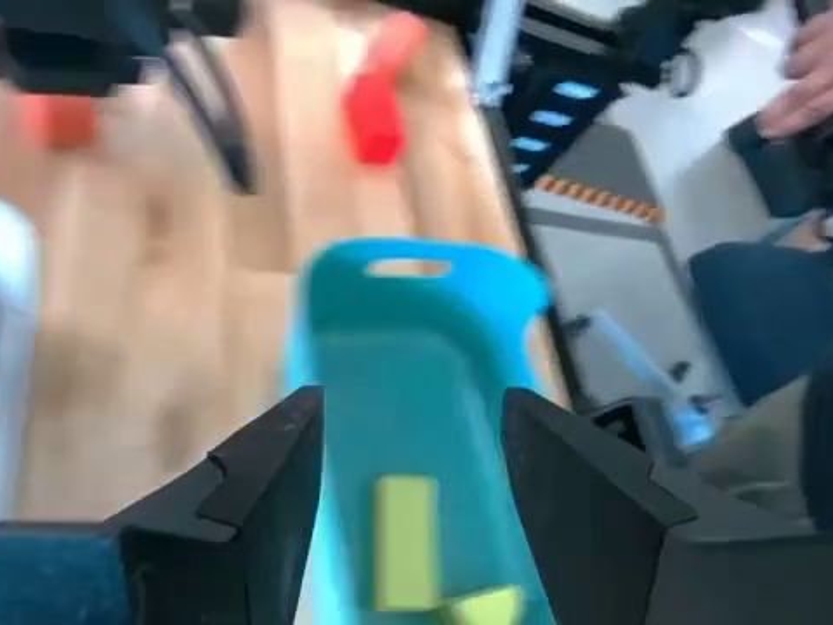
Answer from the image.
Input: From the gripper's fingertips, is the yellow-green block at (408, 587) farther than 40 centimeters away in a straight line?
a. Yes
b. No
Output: b. No
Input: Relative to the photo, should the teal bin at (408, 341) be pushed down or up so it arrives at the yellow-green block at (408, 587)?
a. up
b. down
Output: b. down
